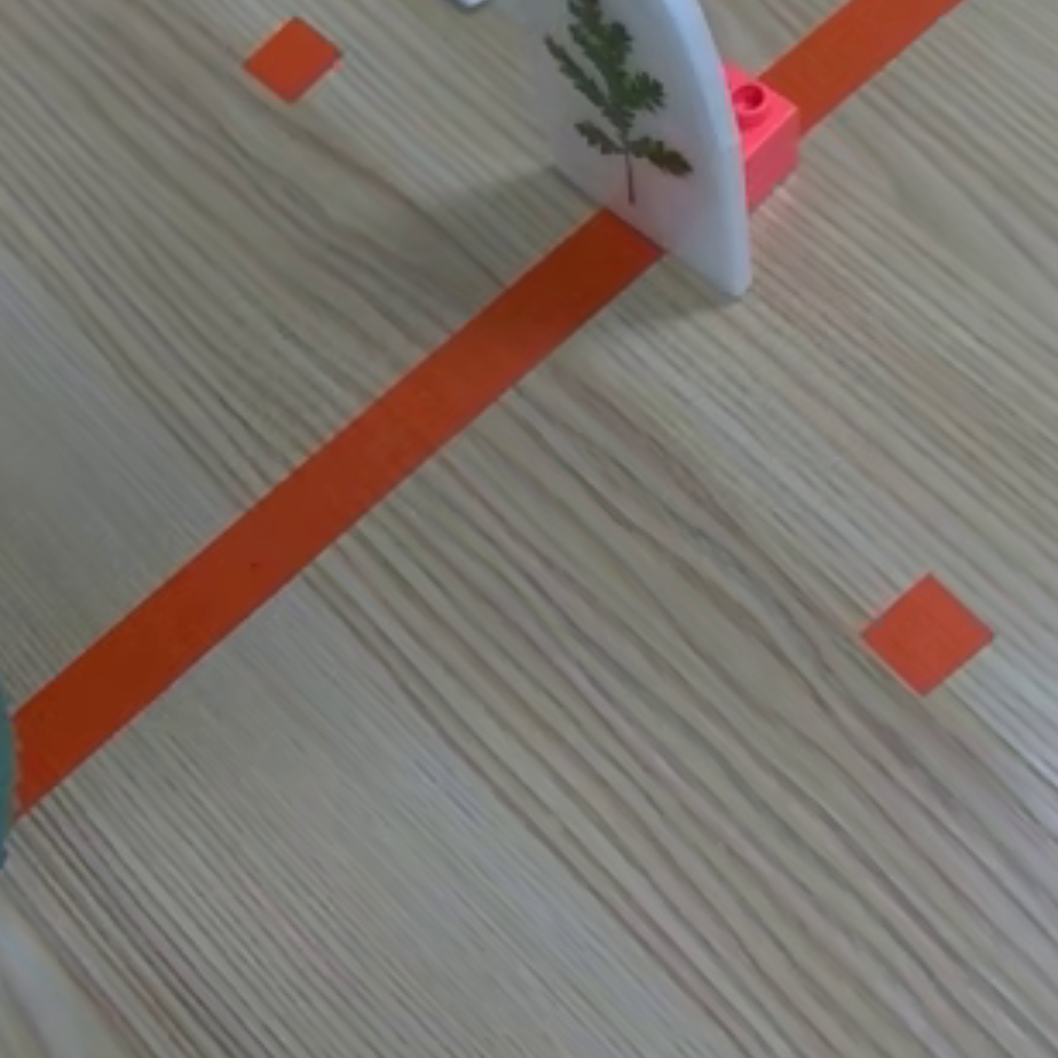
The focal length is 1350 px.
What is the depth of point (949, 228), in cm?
30.4
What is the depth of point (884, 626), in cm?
27.7
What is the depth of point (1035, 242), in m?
0.300
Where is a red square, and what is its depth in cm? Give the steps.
Location: (925, 633)
Edges: (891, 666), (961, 605)
Size in pixels = sqrt((961 - 891)**2 + (666 - 605)**2) = 93 px
Physical size ~ 1.9 cm
Distance = focal length * physical size / size in pixels = 1350 * 1.9 / 93 = 27.6 cm
